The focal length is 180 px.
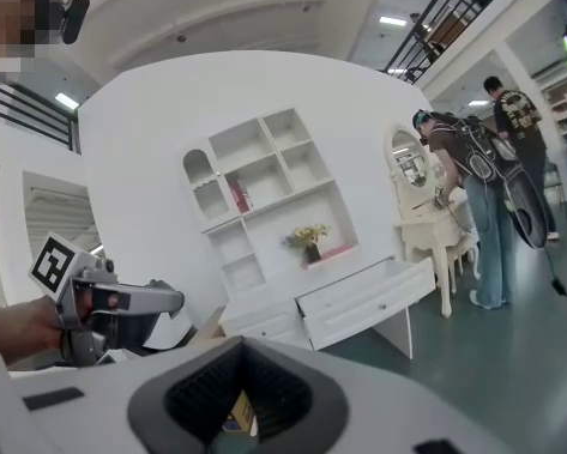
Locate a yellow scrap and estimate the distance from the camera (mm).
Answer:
[236,413], 702 mm

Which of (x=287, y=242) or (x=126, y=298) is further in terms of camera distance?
(x=287, y=242)

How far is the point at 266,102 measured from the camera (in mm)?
1533

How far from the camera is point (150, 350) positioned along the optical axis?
0.697 m

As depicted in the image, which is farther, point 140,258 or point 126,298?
point 140,258

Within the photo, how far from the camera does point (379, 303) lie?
0.640 m

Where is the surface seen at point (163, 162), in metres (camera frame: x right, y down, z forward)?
(-1.045, -0.619, 1.390)

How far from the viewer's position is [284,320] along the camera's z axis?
2.683 feet

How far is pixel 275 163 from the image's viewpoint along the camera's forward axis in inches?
53.97

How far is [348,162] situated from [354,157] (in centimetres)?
8.1

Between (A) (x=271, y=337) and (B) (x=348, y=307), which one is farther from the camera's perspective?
(A) (x=271, y=337)

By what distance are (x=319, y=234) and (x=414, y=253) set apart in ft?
3.261

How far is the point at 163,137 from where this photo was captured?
1408 mm

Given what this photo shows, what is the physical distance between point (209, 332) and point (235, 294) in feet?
1.228

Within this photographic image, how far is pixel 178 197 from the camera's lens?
1.381m

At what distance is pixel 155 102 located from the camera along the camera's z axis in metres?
1.427

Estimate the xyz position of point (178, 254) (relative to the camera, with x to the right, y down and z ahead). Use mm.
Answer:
(-879, 217, 1342)

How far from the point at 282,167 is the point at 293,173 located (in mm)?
263
